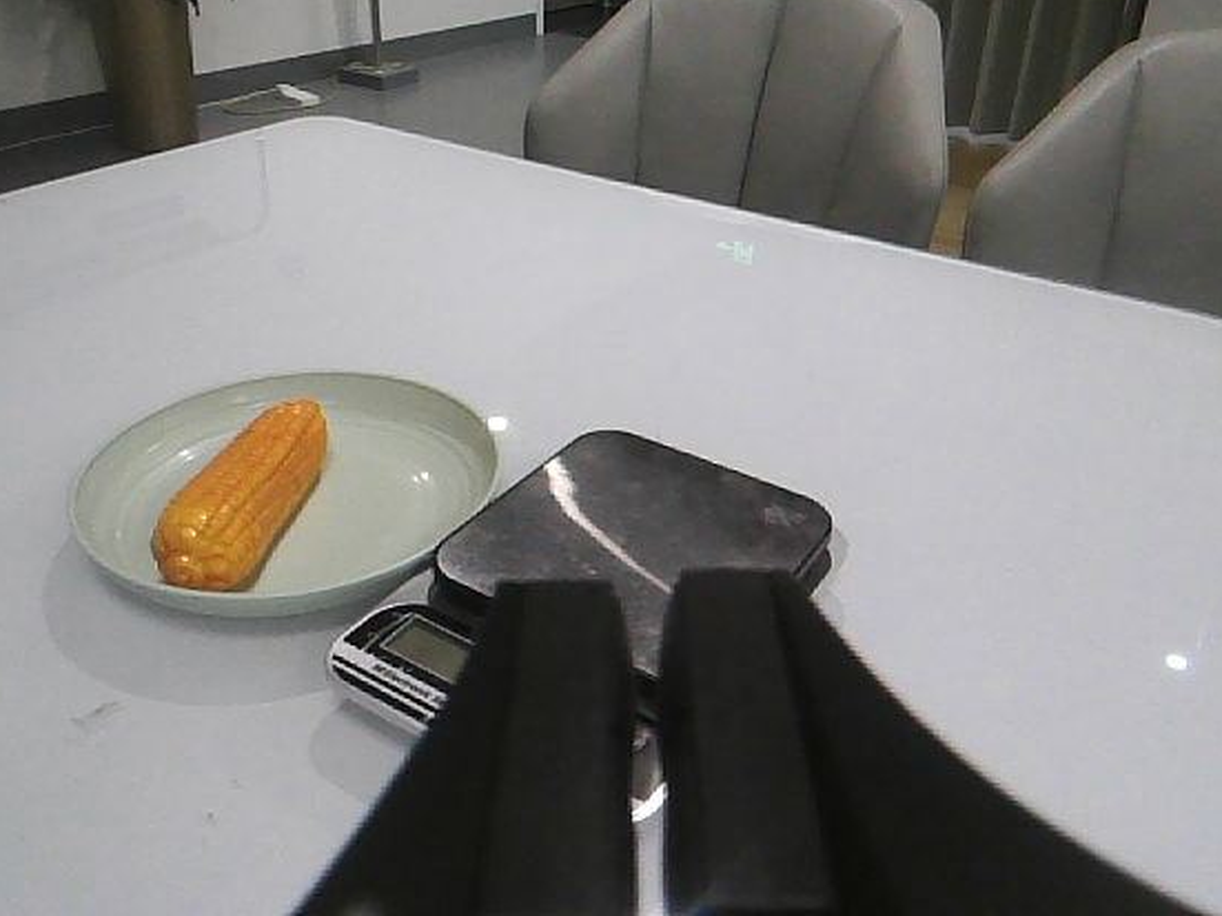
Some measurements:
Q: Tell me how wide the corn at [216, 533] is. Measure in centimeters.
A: My estimate is 4.4 cm.
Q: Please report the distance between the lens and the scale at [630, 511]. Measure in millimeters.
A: Around 489 mm.
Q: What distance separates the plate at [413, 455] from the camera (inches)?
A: 22.7 in from the camera.
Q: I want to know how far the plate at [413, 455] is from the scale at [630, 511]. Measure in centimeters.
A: Approximately 14.5 cm.
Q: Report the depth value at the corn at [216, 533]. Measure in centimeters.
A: Roughly 45.8 cm.
